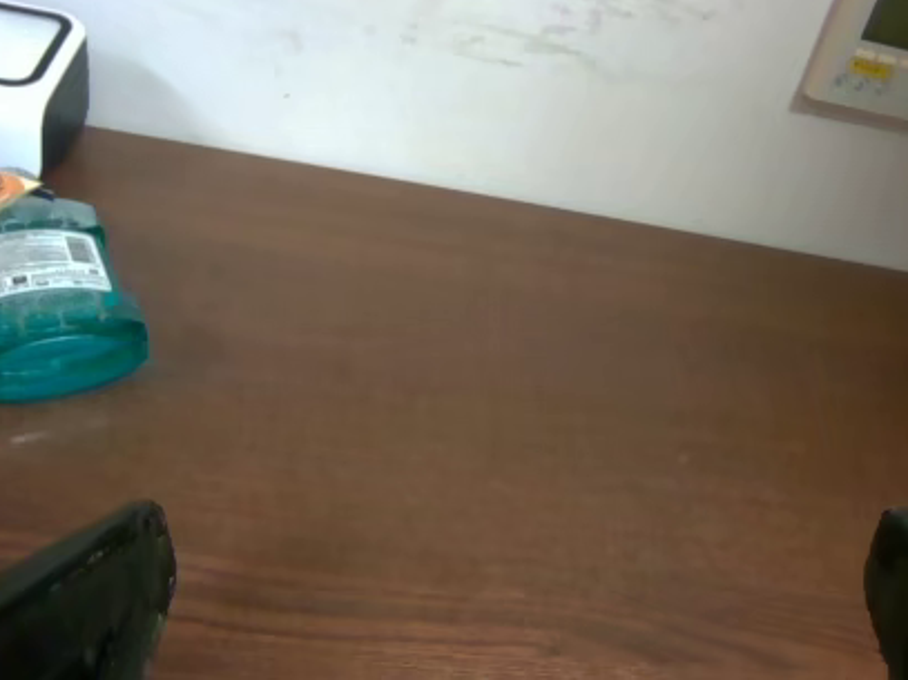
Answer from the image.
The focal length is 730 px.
- jaw tip to the teal bottle distance: 11.7 in
